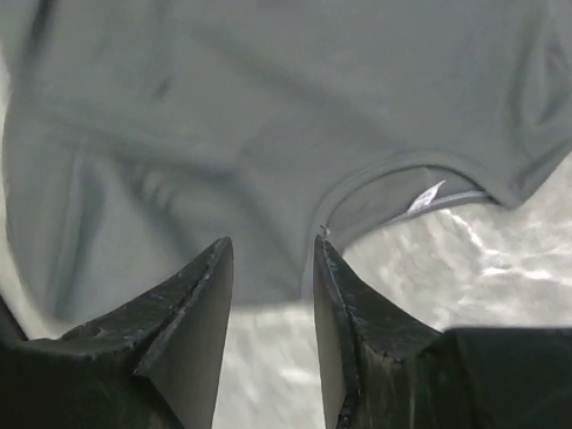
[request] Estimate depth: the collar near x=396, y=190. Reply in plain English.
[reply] The range from the camera to the collar near x=396, y=190 is 34.0 centimetres.
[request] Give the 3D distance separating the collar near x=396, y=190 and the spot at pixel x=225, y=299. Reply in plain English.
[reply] Measured point to point, the collar near x=396, y=190 and the spot at pixel x=225, y=299 are 22.4 centimetres apart.
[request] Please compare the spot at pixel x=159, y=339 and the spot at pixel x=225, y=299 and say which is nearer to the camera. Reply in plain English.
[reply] Between the spot at pixel x=159, y=339 and the spot at pixel x=225, y=299, the one more in the foreground is the spot at pixel x=159, y=339.
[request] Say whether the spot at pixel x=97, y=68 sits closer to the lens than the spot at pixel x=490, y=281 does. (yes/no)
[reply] Yes
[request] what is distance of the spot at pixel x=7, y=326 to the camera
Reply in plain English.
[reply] From the look of it, the spot at pixel x=7, y=326 is 30.7 centimetres from the camera.
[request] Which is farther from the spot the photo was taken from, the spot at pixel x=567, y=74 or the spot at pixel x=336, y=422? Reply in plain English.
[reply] Comparing the spot at pixel x=336, y=422 and the spot at pixel x=567, y=74, the more distant object is the spot at pixel x=567, y=74.
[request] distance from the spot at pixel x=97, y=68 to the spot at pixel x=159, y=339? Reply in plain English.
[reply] As the crow flies, the spot at pixel x=97, y=68 to the spot at pixel x=159, y=339 is 27.0 centimetres.
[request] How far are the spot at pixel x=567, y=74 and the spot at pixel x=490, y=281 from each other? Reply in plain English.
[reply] The 3D distance between the spot at pixel x=567, y=74 and the spot at pixel x=490, y=281 comes to 17.2 centimetres.
